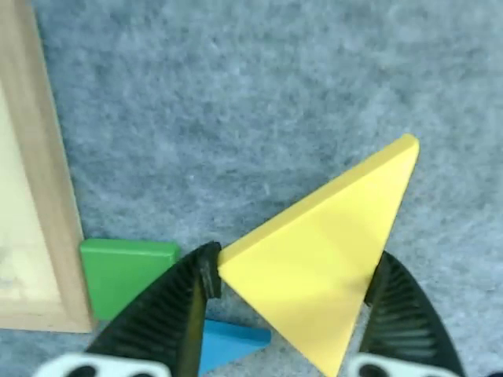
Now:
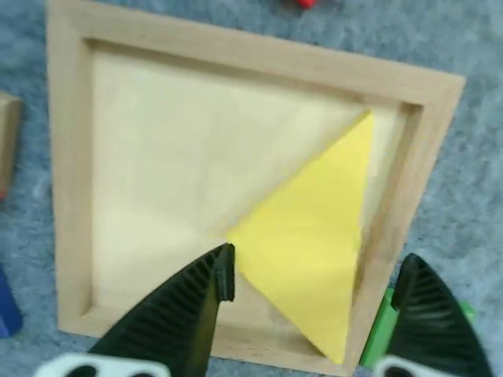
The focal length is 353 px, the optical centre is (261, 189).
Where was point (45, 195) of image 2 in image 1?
out of view
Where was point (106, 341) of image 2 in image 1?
on the gripper
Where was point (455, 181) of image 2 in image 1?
[104, 120]
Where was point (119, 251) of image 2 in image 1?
out of view
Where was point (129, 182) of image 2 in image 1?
out of view
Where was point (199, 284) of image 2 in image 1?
on the gripper
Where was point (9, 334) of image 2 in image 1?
out of view
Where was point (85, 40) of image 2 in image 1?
out of view
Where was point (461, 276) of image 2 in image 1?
[160, 218]
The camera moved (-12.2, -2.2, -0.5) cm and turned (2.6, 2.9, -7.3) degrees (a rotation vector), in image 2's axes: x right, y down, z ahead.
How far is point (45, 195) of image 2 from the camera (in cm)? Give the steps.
Same point in image 1: out of view, so can't triangulate
Depth by eye ≈ 13.1 cm
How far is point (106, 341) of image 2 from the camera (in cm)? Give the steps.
Same point in image 1: it moves with the camera, so can't triangulate
Depth by eye ≈ 8.0 cm
